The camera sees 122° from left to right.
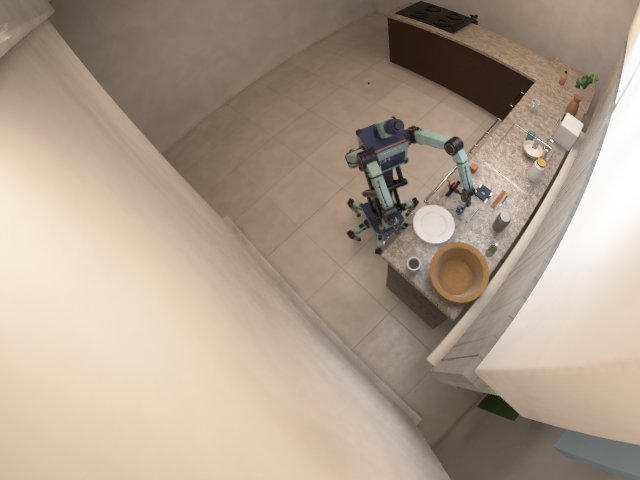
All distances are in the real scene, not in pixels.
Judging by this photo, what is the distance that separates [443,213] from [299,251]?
157.9 centimetres

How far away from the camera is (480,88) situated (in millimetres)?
3194

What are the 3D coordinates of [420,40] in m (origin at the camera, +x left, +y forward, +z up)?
(-1.364, 3.318, 2.708)

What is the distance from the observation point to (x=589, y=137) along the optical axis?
1.63 meters

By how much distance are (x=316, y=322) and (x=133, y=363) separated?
256.3cm

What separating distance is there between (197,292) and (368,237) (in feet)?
8.69

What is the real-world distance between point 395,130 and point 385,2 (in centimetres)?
522.3

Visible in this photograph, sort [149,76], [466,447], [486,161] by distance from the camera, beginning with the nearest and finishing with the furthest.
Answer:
[466,447] → [486,161] → [149,76]

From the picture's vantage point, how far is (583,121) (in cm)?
308.4

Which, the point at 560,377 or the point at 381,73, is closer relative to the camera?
the point at 560,377

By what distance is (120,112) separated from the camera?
1.48m

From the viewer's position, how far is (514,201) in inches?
76.44

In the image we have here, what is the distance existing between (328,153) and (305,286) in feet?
5.40

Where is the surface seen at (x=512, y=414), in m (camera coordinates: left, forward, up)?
(-0.844, 0.978, -0.765)

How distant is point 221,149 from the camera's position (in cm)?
396.9

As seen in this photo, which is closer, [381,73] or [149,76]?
[149,76]

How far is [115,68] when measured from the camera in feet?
9.18

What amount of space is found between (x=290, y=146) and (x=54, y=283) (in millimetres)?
3776

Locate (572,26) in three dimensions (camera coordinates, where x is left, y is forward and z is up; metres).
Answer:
(-3.453, 2.324, 2.919)

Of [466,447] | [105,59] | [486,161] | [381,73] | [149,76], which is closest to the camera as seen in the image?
[466,447]

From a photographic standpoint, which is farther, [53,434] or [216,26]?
[216,26]

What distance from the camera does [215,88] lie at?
4.12 meters

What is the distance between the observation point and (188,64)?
138.68 inches
